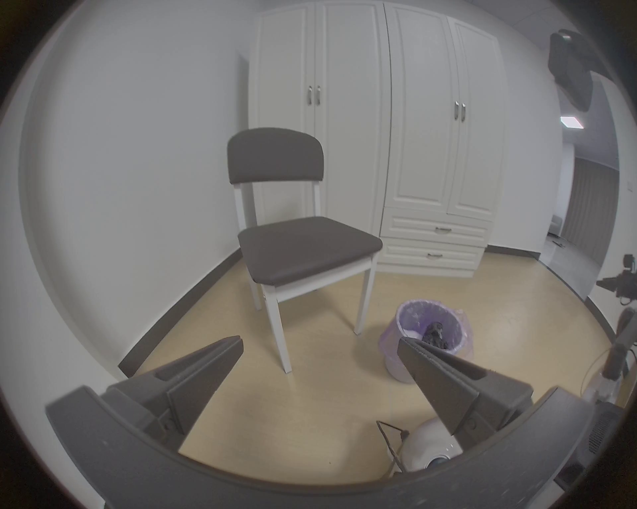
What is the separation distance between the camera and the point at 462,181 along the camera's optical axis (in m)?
0.758

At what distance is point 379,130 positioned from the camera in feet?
2.421

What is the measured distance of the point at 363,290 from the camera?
595 millimetres

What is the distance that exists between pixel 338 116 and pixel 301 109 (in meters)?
0.204

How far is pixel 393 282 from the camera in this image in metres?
1.030

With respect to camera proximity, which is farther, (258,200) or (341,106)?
(258,200)

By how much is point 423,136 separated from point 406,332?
948mm

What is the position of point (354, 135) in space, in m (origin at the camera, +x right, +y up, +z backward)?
(0.190, 0.627, -0.775)

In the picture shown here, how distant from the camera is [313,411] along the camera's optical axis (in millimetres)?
423

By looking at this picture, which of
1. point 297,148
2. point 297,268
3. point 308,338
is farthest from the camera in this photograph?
point 308,338

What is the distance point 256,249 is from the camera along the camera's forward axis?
0.436 m

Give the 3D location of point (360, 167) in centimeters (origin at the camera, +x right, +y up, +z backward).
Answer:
(22.8, 47.4, -85.0)

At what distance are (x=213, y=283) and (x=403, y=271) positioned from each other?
1.258 meters

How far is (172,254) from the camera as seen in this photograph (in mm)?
682

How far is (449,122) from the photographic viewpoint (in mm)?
628

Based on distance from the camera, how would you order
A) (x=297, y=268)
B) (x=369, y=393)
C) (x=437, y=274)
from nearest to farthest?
1. (x=297, y=268)
2. (x=369, y=393)
3. (x=437, y=274)

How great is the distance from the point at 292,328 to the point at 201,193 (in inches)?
34.66

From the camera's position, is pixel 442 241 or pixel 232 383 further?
pixel 442 241

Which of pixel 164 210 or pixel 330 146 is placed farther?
pixel 330 146

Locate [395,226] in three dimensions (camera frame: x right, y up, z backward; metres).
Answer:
(0.463, 0.173, -0.961)

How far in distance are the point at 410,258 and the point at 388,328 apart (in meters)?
0.706

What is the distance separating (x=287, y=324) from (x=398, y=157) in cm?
101.3

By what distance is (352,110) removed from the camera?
0.712 m
